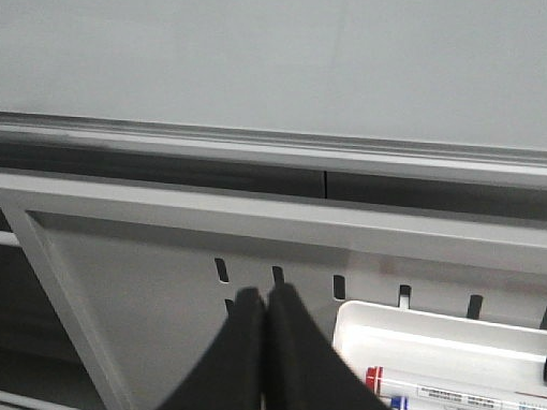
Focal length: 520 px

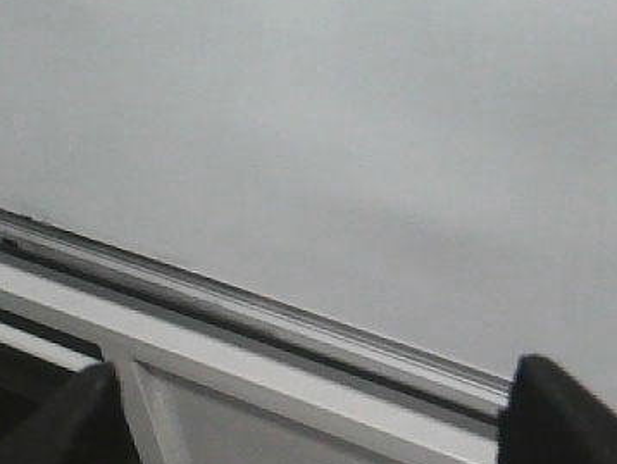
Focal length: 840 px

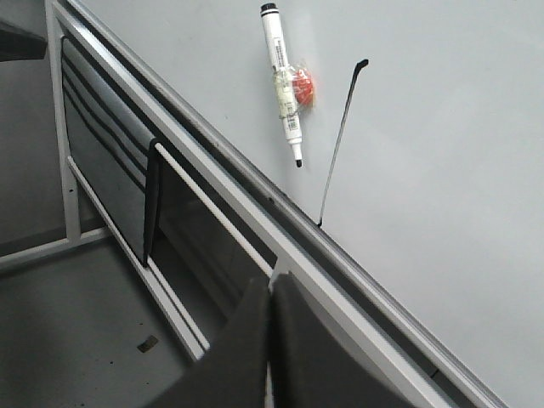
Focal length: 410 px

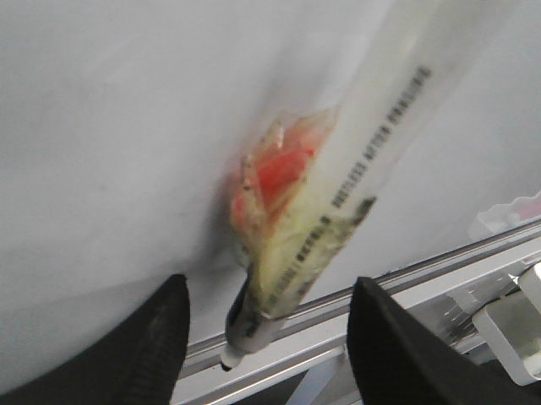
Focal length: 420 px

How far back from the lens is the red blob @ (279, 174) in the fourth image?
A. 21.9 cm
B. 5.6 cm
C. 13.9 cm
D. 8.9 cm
D. 8.9 cm
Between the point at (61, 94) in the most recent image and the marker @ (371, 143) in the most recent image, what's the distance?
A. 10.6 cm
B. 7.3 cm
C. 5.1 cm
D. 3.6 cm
C. 5.1 cm
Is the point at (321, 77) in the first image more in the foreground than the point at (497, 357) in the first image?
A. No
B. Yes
B. Yes
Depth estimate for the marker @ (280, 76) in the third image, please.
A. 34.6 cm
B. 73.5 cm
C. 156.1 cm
A. 34.6 cm
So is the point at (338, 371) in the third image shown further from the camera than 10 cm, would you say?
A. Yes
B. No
B. No
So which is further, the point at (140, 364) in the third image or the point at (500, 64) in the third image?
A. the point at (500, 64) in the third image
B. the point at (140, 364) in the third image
B. the point at (140, 364) in the third image
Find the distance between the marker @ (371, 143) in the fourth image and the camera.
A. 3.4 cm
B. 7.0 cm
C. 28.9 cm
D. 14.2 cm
B. 7.0 cm
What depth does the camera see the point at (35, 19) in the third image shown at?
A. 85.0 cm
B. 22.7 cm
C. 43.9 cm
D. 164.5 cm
A. 85.0 cm
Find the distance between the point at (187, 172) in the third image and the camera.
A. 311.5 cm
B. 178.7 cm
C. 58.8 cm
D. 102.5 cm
C. 58.8 cm
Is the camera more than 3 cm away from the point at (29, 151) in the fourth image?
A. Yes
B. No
A. Yes
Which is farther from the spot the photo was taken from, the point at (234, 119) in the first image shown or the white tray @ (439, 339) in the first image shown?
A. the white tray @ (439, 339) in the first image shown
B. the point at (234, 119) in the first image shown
A. the white tray @ (439, 339) in the first image shown
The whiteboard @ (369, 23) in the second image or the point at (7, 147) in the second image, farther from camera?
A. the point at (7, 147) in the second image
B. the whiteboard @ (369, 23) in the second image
A. the point at (7, 147) in the second image
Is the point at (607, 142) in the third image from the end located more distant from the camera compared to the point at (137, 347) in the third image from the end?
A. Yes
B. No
B. No
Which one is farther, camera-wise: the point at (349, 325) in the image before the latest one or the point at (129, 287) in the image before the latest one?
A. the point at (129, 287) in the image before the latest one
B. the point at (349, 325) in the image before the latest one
A. the point at (129, 287) in the image before the latest one
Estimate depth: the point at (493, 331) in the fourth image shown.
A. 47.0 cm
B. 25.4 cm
A. 47.0 cm
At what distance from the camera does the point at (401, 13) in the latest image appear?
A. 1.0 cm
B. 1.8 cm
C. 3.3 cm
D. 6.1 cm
D. 6.1 cm
